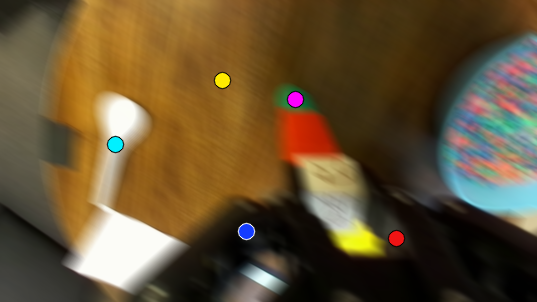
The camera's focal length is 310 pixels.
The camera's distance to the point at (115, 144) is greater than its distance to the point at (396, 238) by 19.5 centimeters.
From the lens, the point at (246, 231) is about 11.1 centimeters away.
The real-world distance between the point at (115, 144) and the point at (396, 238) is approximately 27.8 centimeters.
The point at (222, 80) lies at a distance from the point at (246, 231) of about 19.8 centimeters.
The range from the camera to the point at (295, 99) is 26.3 centimeters.
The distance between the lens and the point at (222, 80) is 28.2 centimeters.
